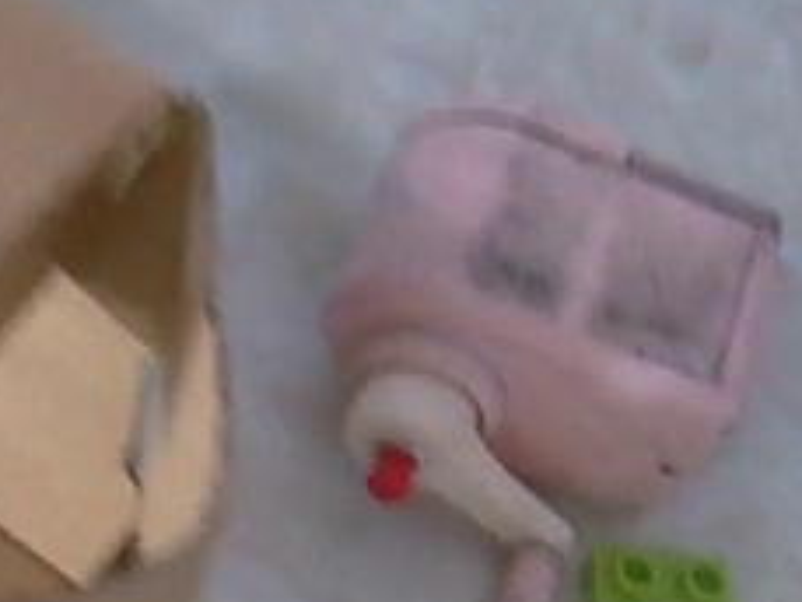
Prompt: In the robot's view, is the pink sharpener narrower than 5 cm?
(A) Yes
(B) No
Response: (B)

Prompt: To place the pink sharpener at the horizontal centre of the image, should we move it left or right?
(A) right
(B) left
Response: (B)

